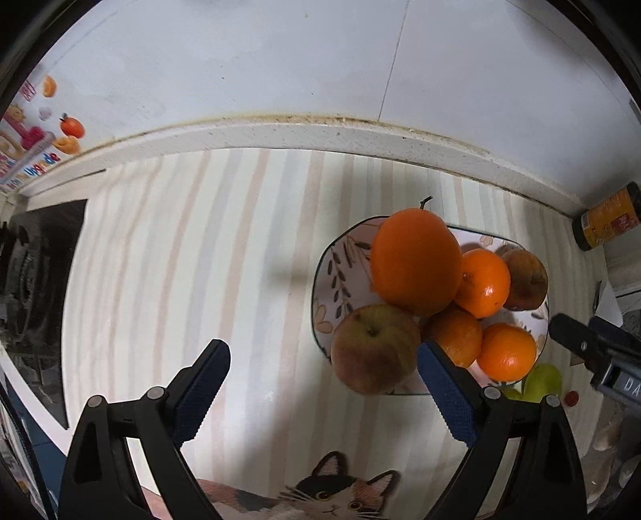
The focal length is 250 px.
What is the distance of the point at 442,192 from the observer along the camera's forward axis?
256 millimetres

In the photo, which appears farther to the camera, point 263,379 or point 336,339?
point 263,379

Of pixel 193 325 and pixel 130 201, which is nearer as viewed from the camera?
pixel 193 325

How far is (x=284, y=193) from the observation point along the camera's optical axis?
251 millimetres

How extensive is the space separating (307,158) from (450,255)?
0.19 metres

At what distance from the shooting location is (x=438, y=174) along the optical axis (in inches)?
10.28

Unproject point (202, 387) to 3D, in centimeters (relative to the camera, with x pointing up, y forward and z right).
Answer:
(-4.5, 8.0, -4.6)

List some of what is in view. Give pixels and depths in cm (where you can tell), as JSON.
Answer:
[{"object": "floral plate", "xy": [333, 280], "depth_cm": 21.1}, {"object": "orange-labelled jar", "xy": [607, 217]}, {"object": "raised white ledge", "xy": [320, 134], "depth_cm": 24.0}, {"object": "black stove", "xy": [36, 280]}]

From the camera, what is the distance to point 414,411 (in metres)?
0.20

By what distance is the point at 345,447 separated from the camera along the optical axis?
19.2cm

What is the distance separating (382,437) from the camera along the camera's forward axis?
0.20 meters

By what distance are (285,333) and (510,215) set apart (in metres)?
0.32

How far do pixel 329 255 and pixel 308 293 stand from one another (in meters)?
0.04

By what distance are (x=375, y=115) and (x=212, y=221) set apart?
208 millimetres

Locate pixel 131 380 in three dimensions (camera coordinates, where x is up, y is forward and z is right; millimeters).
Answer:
(-126, 199, -222)

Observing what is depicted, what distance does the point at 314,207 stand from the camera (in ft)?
0.81

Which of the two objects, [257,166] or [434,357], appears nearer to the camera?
[434,357]

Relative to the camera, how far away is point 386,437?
19.5 centimetres
